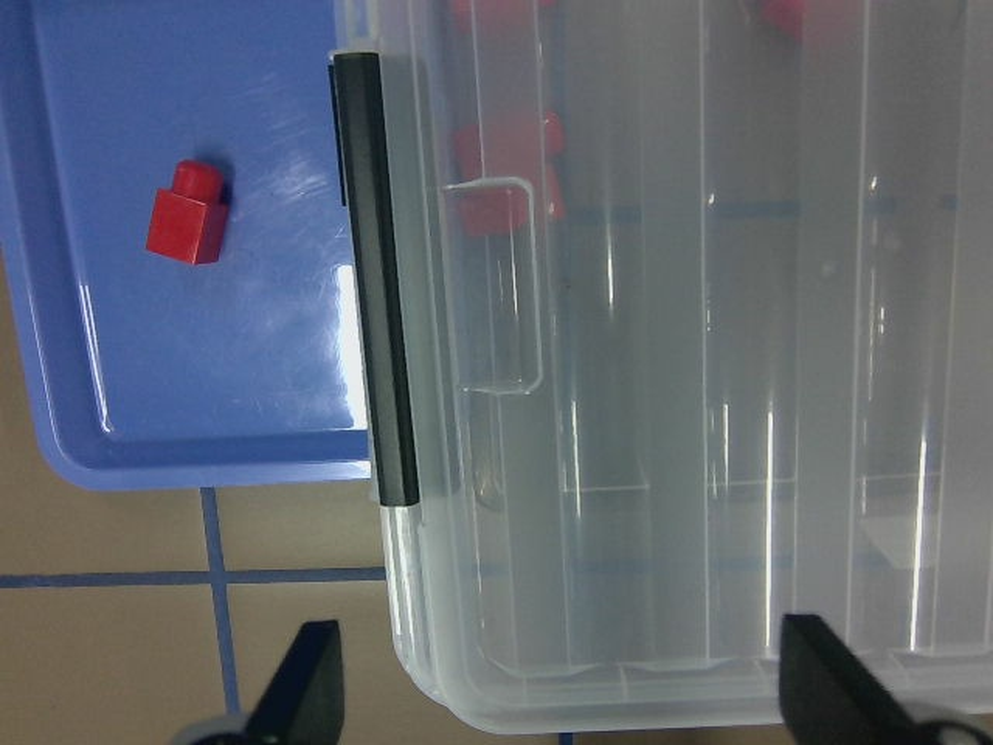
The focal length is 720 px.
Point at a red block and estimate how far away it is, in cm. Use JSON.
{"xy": [188, 213], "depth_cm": 40.4}
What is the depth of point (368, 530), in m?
0.47
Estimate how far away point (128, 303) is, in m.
0.45
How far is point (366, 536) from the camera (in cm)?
47.5
